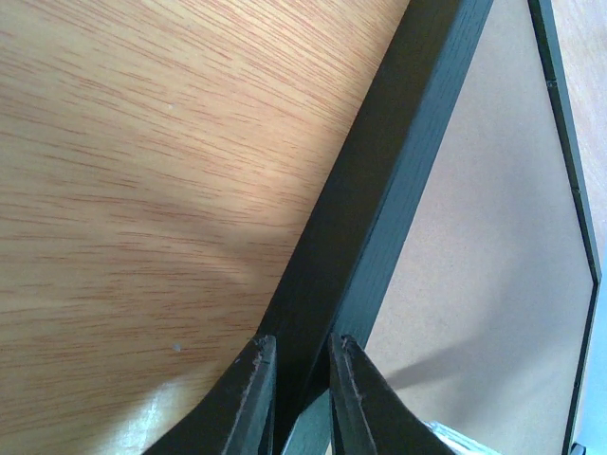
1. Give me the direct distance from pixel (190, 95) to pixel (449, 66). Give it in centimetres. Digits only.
8.9
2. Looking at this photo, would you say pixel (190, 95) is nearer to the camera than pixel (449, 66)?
yep
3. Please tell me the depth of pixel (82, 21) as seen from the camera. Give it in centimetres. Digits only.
7.2
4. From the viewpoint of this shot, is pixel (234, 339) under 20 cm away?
yep
